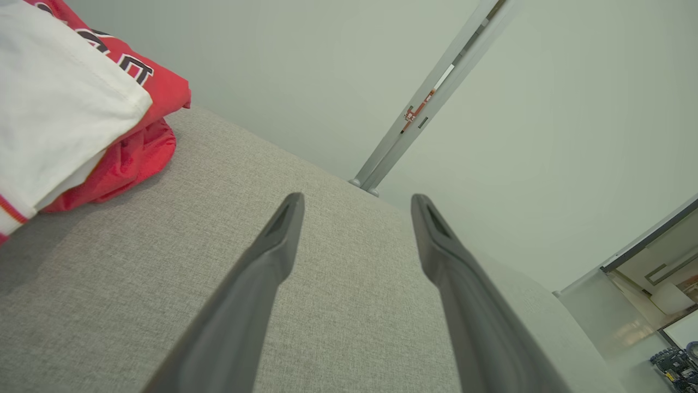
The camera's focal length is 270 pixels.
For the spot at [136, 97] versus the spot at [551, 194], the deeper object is the spot at [551, 194].
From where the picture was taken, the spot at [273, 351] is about 19.4 cm away.
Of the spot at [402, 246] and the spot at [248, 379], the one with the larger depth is the spot at [402, 246].
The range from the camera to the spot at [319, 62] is 63.1 cm.
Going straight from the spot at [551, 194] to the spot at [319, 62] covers 80.2 cm.
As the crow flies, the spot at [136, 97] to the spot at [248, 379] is 22.5 cm.
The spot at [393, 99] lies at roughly 67.7 cm from the camera.
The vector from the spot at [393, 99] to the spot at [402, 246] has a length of 42.7 cm.
